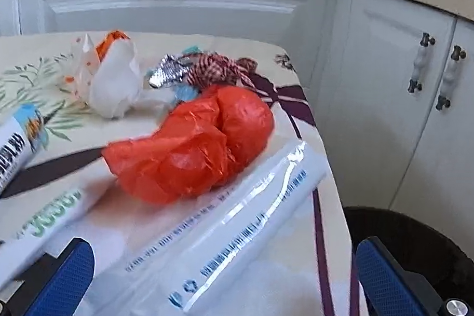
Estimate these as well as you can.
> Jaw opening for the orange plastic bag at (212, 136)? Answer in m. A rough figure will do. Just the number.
0.04
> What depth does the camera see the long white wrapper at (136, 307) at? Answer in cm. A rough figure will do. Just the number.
10
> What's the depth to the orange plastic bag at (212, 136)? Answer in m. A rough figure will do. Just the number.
0.15
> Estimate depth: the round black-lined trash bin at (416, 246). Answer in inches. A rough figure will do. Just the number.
16
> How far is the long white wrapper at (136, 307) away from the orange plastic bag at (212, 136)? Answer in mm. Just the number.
81
